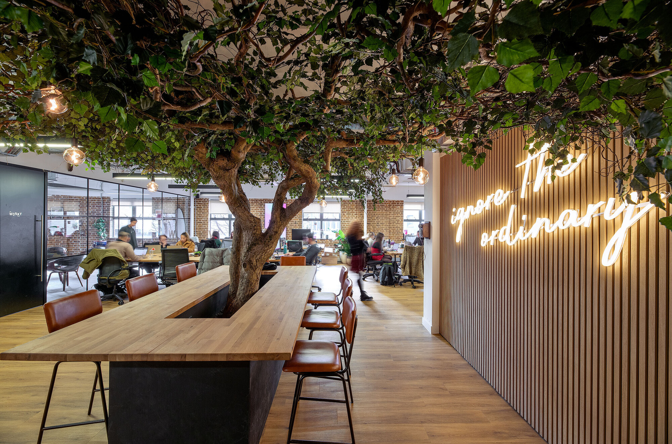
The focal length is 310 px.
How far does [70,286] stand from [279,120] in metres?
7.87

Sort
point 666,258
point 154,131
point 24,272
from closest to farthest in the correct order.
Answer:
point 154,131 → point 666,258 → point 24,272

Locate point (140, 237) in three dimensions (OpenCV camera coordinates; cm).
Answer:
(-641, 51, 1008)

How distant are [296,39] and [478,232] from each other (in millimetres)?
3001

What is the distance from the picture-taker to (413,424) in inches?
101

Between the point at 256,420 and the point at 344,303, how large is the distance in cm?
107

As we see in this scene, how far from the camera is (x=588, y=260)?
80.1 inches

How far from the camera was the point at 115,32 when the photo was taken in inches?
44.1

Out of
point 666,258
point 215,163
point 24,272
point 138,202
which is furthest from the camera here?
point 138,202

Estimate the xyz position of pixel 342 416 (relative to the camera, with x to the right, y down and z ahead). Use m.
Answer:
(0.05, 1.69, 2.67)

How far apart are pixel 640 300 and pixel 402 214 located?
435 inches

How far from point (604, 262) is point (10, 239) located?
8.22 metres

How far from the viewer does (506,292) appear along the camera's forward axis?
296 cm

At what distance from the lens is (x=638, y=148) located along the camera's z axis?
108 cm

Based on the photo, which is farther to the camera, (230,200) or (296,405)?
(230,200)

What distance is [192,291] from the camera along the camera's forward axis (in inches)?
129

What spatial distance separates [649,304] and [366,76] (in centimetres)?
198

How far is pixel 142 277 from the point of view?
3416 mm

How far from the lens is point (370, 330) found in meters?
4.80

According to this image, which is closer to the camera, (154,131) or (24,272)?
(154,131)

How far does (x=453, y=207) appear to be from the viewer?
4.22 metres

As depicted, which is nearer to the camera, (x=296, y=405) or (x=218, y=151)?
(x=296, y=405)

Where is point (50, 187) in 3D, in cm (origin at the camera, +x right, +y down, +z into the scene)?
(-586, -71, 629)
